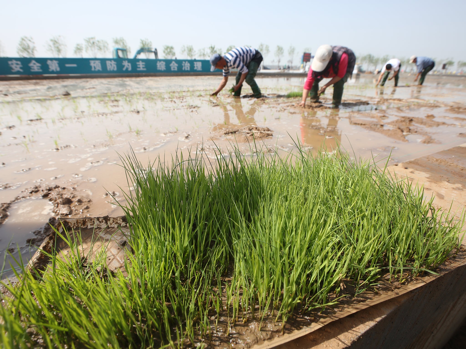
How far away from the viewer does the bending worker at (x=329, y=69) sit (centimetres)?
486.8 centimetres
